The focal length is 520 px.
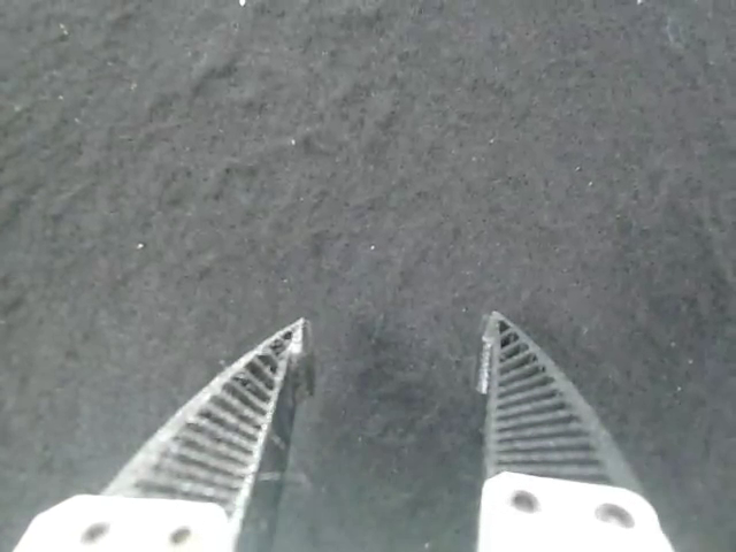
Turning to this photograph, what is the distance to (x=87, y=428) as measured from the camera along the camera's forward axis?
13.6 centimetres

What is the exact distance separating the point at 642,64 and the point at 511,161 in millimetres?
54

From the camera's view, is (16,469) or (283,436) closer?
(283,436)

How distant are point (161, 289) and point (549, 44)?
0.449ft

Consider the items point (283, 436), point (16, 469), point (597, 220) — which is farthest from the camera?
point (597, 220)

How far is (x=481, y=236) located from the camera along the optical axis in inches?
5.96

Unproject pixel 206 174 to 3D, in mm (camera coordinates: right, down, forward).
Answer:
(-44, -27, 149)

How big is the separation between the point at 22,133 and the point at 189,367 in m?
0.081

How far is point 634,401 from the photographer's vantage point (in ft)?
0.481

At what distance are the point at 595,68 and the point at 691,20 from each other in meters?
0.039

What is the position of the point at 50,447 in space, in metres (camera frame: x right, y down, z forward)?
(-0.080, 0.046, 0.135)

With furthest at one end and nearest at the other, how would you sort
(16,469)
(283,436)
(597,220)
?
(597,220), (16,469), (283,436)

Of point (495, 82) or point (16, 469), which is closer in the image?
point (16, 469)

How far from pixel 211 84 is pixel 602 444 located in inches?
5.31

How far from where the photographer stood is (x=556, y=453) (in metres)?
0.089

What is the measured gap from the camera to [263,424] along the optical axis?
95mm

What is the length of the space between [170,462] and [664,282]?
0.140 meters

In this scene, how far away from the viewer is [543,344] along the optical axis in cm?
14.7

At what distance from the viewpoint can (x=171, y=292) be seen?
0.143 m

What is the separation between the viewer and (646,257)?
0.154 m

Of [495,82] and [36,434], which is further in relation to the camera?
[495,82]

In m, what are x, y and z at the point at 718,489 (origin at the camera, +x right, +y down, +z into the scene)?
(0.099, 0.062, 0.145)

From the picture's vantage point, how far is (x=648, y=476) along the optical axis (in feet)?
0.471
